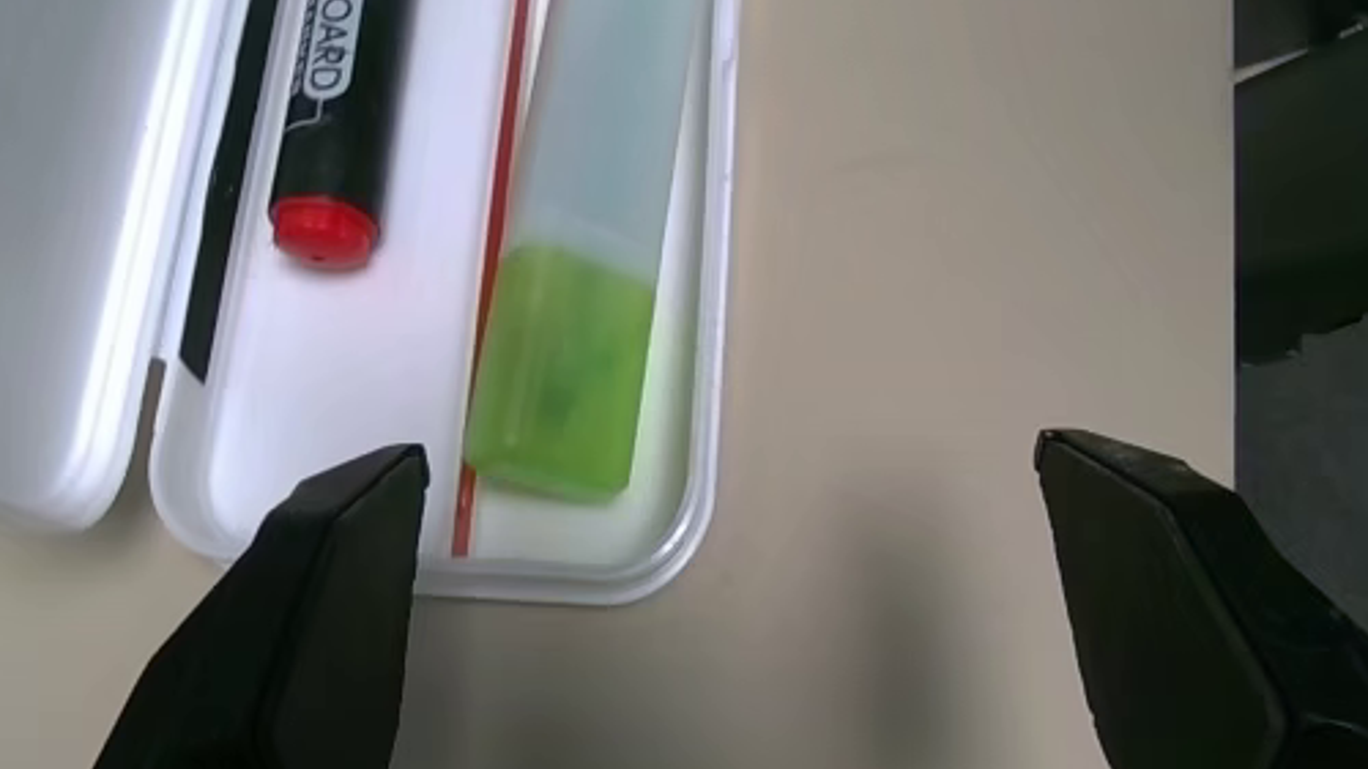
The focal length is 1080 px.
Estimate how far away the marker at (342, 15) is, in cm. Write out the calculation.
Actual size: about 1.7 cm
Edges: (306, 10), (409, 26)
Size in pixels = sqrt((409 - 306)^2 + (26 - 10)^2) = 104 px
Depth = focal length * actual size / size in pixels = 1080 * 1.7 / 104 = 17.7 cm
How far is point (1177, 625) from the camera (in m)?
0.092
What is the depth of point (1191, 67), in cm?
20.2
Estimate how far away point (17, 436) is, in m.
0.155
